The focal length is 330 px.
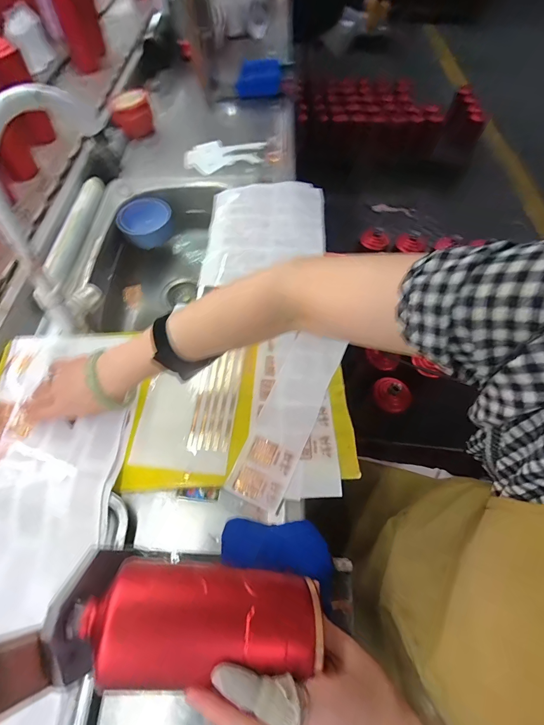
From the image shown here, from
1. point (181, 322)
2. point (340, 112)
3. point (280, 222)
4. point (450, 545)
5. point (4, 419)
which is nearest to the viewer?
point (181, 322)

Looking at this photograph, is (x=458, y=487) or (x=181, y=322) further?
(x=458, y=487)

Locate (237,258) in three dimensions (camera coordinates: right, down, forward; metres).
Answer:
(-0.066, -0.190, 0.605)

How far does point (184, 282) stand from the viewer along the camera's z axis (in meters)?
0.736

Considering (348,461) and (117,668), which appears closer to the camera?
(117,668)

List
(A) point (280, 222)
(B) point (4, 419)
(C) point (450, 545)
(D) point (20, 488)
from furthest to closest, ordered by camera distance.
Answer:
(A) point (280, 222), (B) point (4, 419), (D) point (20, 488), (C) point (450, 545)

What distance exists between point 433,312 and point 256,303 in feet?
0.474

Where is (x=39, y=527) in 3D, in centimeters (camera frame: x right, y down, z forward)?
(-27.7, 19.6, 36.9)

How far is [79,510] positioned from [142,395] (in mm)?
158

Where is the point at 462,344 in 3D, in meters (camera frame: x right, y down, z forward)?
(0.120, -0.011, 0.215)

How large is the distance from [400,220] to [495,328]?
1720mm

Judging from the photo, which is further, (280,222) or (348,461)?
(280,222)

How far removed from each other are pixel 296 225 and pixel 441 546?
0.559 m

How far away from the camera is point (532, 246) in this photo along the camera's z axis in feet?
0.608

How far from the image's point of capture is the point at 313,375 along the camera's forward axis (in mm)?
468

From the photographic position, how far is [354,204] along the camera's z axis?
1719 mm

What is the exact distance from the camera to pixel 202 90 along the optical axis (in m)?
0.987

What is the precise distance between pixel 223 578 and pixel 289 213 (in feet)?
2.010

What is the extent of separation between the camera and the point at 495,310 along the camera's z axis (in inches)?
7.45

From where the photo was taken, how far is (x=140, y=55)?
1060mm

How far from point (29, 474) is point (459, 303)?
50.2cm

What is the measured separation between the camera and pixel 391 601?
1.128 feet

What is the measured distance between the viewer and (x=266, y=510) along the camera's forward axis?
1.264ft
